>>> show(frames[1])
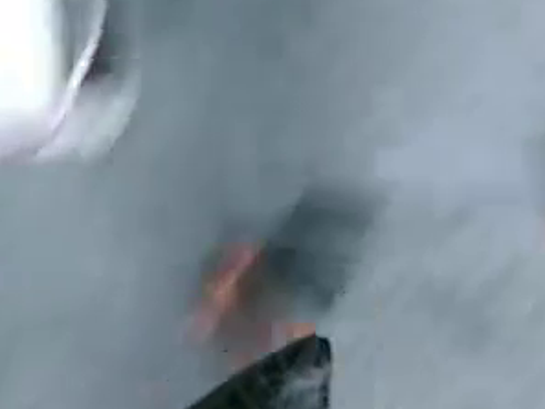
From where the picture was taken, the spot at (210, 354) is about 34cm away.
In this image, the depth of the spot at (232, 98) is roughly 37cm.
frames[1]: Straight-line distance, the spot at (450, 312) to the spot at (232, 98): 13cm.
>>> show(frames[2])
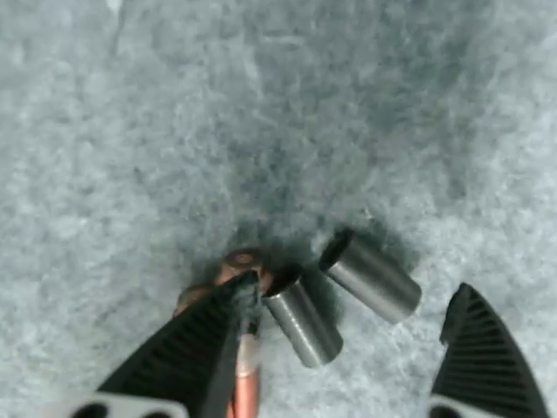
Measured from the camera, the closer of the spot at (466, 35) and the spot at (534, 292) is the spot at (466, 35).
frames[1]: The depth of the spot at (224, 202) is 36cm.
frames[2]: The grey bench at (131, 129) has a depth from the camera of 13cm.
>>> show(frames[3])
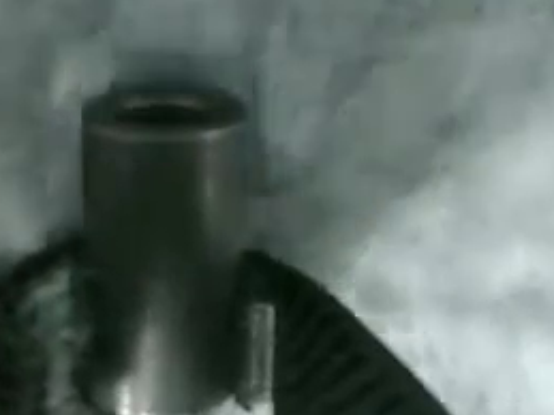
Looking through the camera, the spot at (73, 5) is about 11cm away.
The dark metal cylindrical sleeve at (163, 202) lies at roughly 10cm from the camera.
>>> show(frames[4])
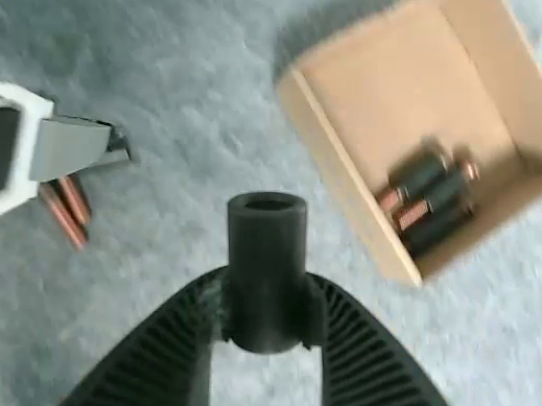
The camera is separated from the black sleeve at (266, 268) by 11cm.
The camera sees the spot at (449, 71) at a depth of 34cm.
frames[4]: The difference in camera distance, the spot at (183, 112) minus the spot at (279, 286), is 19cm.
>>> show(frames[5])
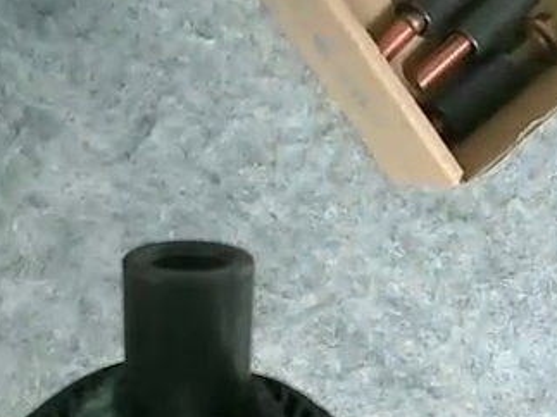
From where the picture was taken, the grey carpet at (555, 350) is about 32cm away.
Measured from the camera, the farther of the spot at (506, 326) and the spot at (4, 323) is the spot at (506, 326).
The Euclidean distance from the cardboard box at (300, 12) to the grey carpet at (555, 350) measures 17cm.
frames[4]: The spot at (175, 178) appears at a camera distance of 30cm.
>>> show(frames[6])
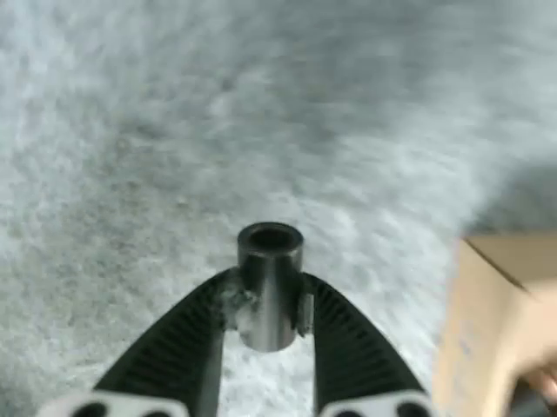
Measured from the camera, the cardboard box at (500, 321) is 15cm away.
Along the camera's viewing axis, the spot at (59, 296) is 18cm out.
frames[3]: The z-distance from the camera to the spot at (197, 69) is 11cm.
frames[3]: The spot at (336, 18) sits 11cm from the camera.
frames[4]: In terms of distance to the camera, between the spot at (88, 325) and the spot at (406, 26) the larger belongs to the spot at (406, 26).
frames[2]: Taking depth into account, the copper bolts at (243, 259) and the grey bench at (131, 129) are 6cm apart.
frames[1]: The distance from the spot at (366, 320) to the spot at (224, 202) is 8cm.
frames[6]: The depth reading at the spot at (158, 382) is 8cm.
